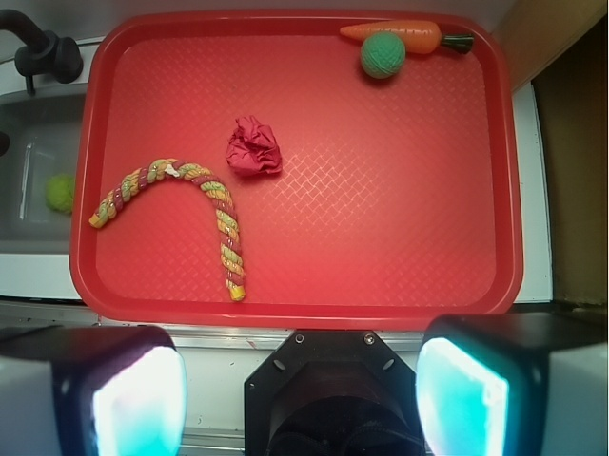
**depth from camera for the carrot near (404, 36)
[millimeters] Number only.**
290

**Give an estimate of the distance between the spot at pixel (491, 305) and the ball near (383, 55). [millimeters] Number only.**
250

**What's the z-distance of the spot at pixel (408, 320) from the camera? [millimeters] Number only.**
270

**distance from camera to the ball near (383, 55)? [millimeters] Number only.**
283

